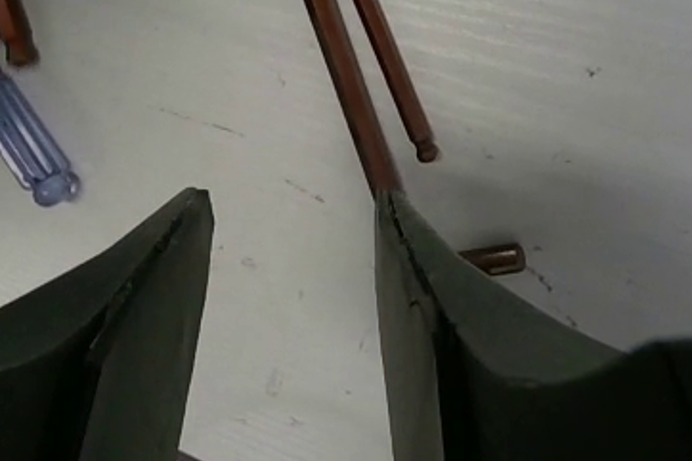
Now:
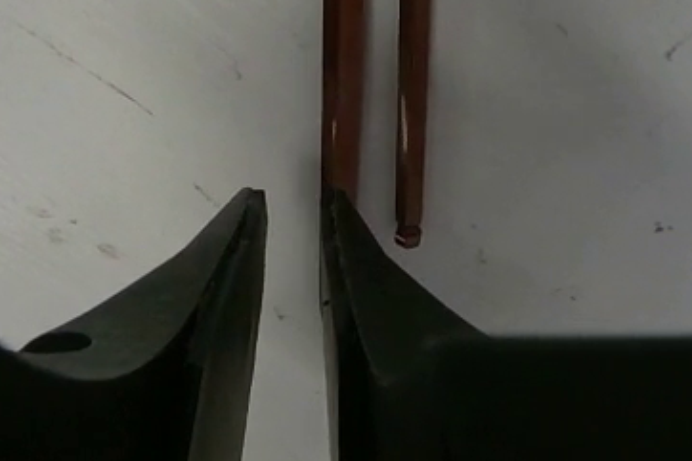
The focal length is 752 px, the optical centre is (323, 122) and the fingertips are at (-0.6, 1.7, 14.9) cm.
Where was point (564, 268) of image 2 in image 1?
[549, 138]
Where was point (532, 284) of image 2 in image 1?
[534, 161]
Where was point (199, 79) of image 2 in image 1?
[263, 97]
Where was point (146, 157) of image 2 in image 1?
[249, 172]
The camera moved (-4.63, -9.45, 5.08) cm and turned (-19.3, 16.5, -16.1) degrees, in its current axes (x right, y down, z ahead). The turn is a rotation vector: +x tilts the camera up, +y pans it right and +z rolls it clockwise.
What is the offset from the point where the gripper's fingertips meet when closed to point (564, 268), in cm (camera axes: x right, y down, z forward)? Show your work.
Match in image 1: (549, 138)
Lens distortion: small
Without the rotation = (549, 138) rotated by (19.3, -16.5, 16.1) degrees = (354, -84)
Parallax in y = -84 - 268 = -352 px
Pixels from centre = -84 - 122 = -206 px
Depth = (focal length × move down - pixels from centre × move ahead) / parallax = (752 × (-9.45) - (-206) × 5.08) / (-352) = (-7106.4 - (-1046.48)) / (-352) = -6059.92 / (-352) = 17.2 cm
Right of the camera = (x - centre x) × depth / focal length = (564 - 323) × 17.2 / 752 = 5.5 cm
Down from the camera = (y - centre y) × depth / focal length = (268 - 122) × 17.2 / 752 = 3.3 cm
From the fingertips = (right, down, depth) - fingertips = (5.5, 3.3, 17.2) - (-0.6, 1.7, 14.9) = (6.1, 1.6, 2.3) cm
Would the fingertips close on that exact spot? no
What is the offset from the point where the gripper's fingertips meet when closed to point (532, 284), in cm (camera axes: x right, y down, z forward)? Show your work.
Match in image 1: (534, 161)
Lens distortion: small
Without the rotation = (534, 161) rotated by (19.3, -16.5, 16.1) degrees = (333, -66)
Parallax in y = -66 - 284 = -350 px
Pixels from centre = -66 - 122 = -188 px
Depth = (focal length × move down - pixels from centre × move ahead) / parallax = (752 × (-9.45) - (-188) × 5.08) / (-350) = (-7106.4 - (-955.04)) / (-350) = -6151.36 / (-350) = 17.6 cm
Right of the camera = (x - centre x) × depth / focal length = (532 - 323) × 17.6 / 752 = 4.9 cm
Down from the camera = (y - centre y) × depth / focal length = (284 - 122) × 17.6 / 752 = 3.8 cm
From the fingertips = (right, down, depth) - fingertips = (4.9, 3.8, 17.6) - (-0.6, 1.7, 14.9) = (5.5, 2.1, 2.7) cm
Would the fingertips close on that exact spot? no
